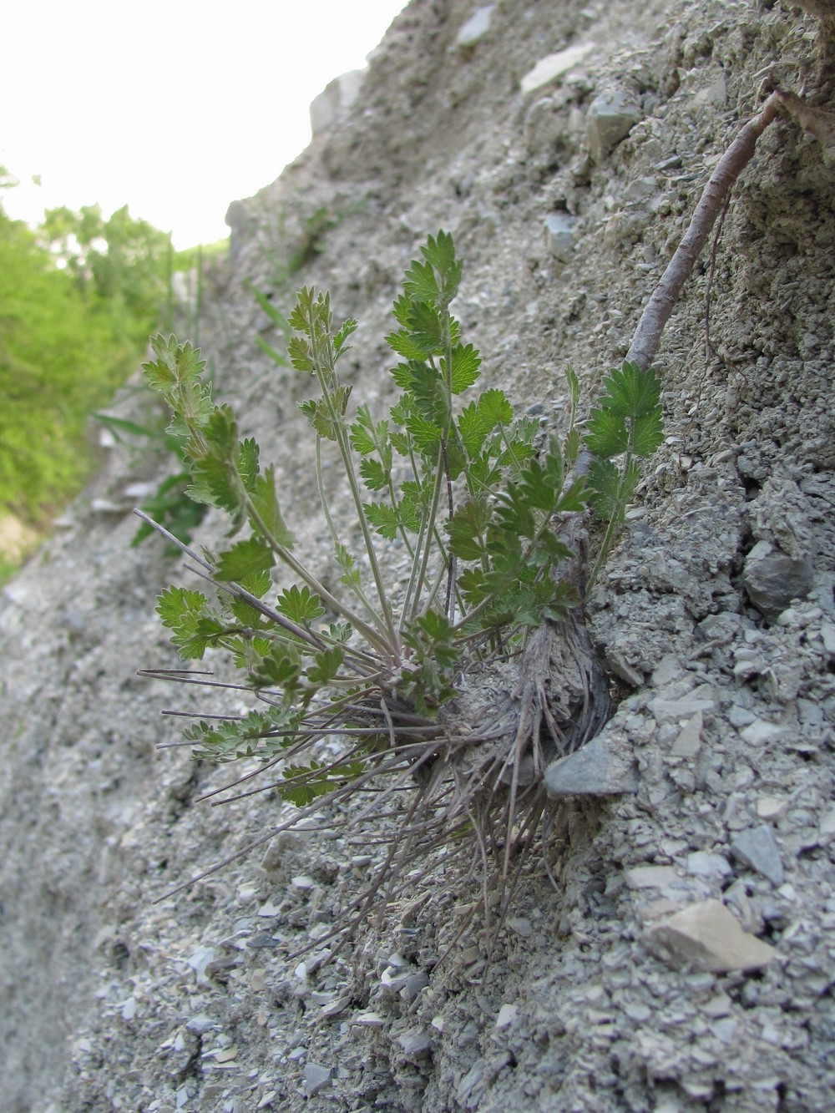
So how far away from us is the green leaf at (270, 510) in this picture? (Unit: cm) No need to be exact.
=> 35
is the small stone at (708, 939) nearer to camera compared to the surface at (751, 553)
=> yes
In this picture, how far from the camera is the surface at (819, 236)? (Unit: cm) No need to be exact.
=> 40
